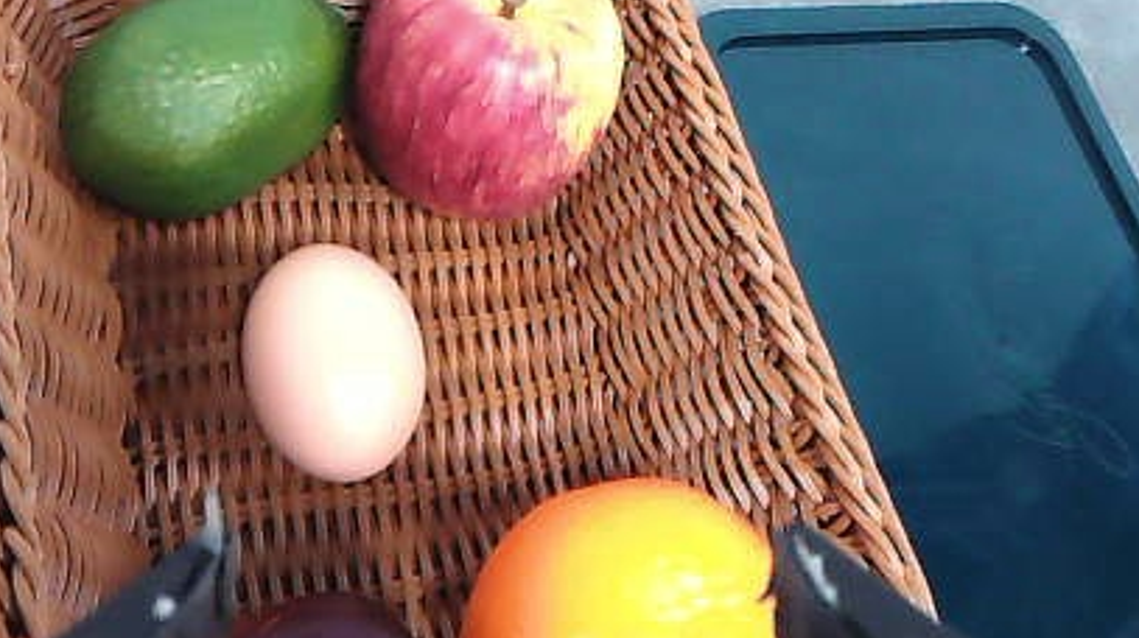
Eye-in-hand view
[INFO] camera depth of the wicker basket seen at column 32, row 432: 10.0 inches
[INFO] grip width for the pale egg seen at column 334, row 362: 1.7 inches
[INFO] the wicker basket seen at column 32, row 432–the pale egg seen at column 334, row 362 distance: 2.7 inches
